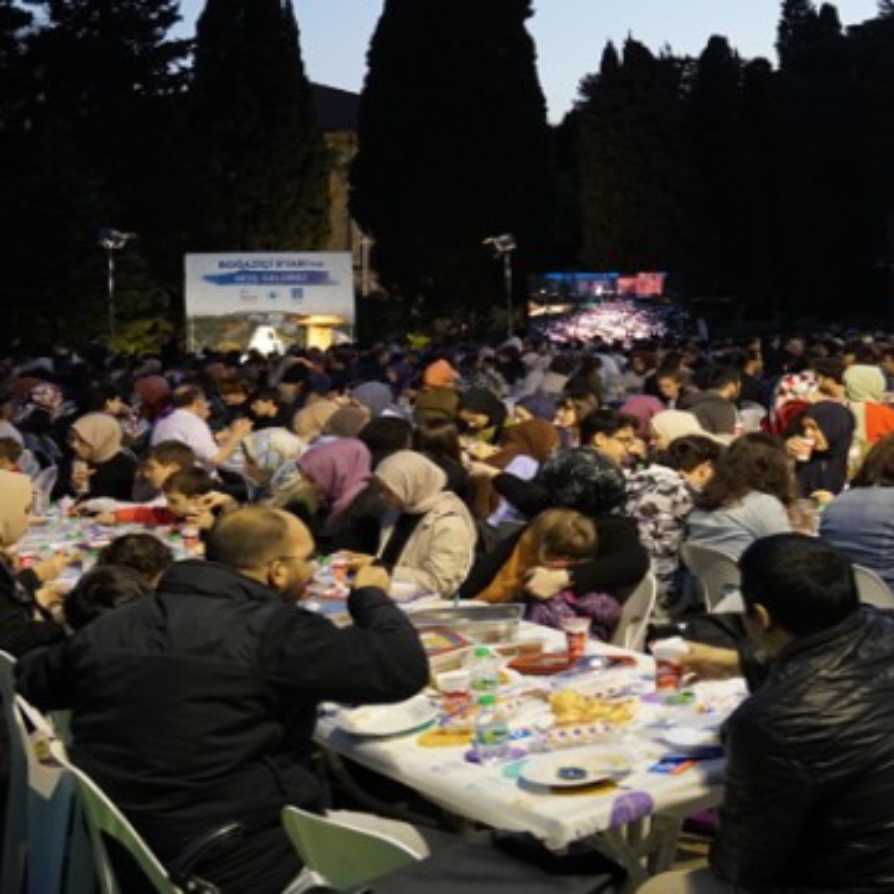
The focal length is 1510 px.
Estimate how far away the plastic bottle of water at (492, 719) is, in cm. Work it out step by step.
Edge pixels: (489, 685), (490, 761)
True size ≈ 20.7 cm
Apparent size = sqrt((490 - 489)^2 + (761 - 685)^2) = 76 px
Distance = focal length * true size / apparent size = 1510 * 20.7 / 76 = 411.3 cm
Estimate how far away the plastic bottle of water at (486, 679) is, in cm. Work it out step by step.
Edge pixels: (483, 645), (486, 706)
True size ≈ 18.6 cm
Apparent size = sqrt((486 - 483)^2 + (706 - 645)^2) = 61 px
Distance = focal length * true size / apparent size = 1510 * 18.6 / 61 = 460.4 cm
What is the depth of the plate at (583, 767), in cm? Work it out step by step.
Edge pixels: (518, 775), (634, 762)
True size ≈ 29.1 cm
Apparent size = sqrt((634 - 518)^2 + (775 - 762)^2) = 117 px
Distance = focal length * true size / apparent size = 1510 * 29.1 / 117 = 375.6 cm
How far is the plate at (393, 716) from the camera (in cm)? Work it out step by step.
Edge pixels: (337, 728), (440, 709)
True size ≈ 29.4 cm
Apparent size = sqrt((440 - 337)^2 + (728 - 709)^2) = 105 px
Distance = focal length * true size / apparent size = 1510 * 29.4 / 105 = 422.8 cm
